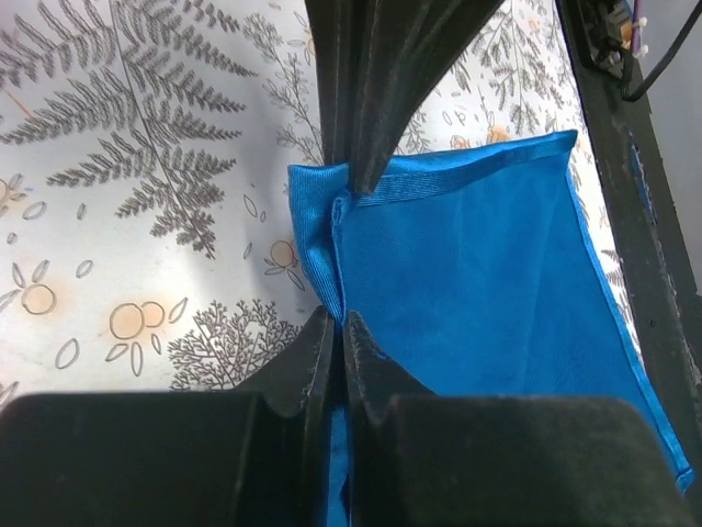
**Question:** How far does the spot at pixel 343,356 lie from the point of view of this shot?
**Answer:** Roughly 10.6 cm.

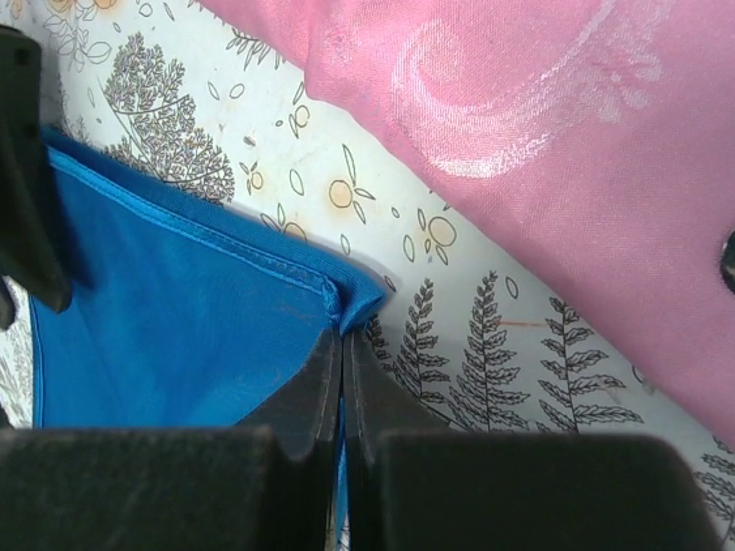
**Question:** How far does the spot at pixel 39,231 lie from the point of view of this shot?
**Answer:** Roughly 21.4 cm.

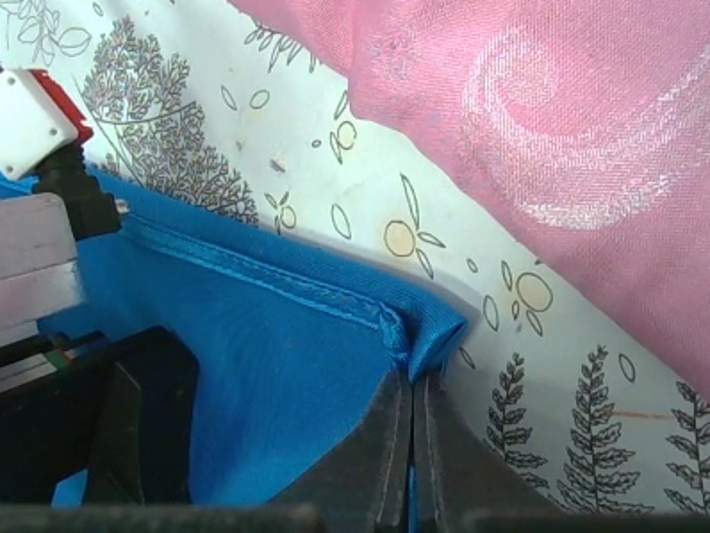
**Question:** How far does the spot at pixel 480,237 lie from the point of view of this shot?
**Answer:** Roughly 13.7 cm.

